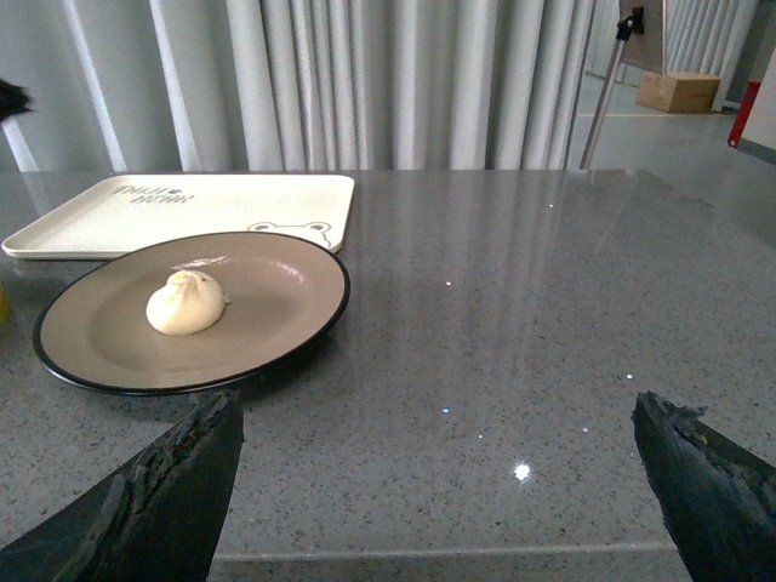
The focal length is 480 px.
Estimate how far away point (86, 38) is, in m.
0.697
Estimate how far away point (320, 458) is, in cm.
28.7
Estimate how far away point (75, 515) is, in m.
0.065
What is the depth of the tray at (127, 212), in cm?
59.0
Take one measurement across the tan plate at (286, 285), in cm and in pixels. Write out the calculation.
True size ≈ 21.5 cm
Edges: (34, 342), (348, 285)
Size in pixels = √((348 - 34)² + (342 - 285)²) = 319 px
